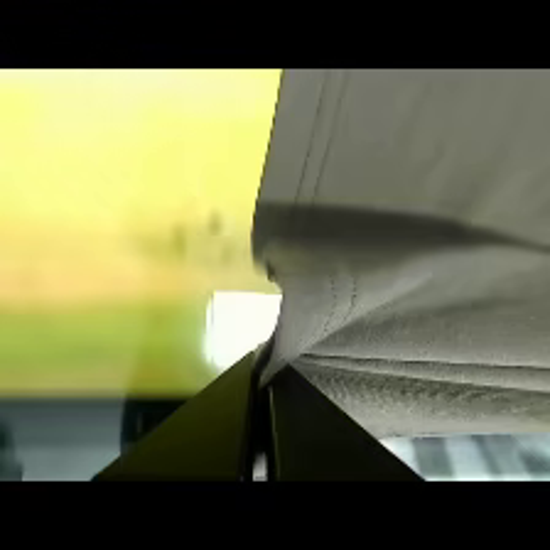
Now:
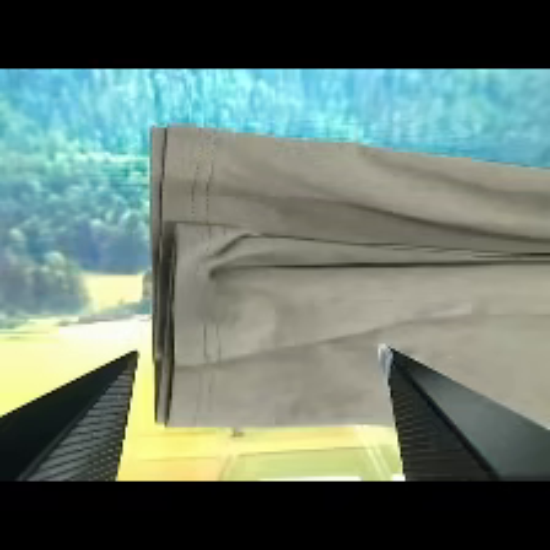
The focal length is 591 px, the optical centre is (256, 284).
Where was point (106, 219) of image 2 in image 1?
out of view
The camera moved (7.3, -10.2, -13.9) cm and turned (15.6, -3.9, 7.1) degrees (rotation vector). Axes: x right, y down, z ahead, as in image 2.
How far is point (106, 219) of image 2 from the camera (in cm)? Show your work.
In image 1: out of view, so can't triangulate
Estimated depth ~ 28.9 cm
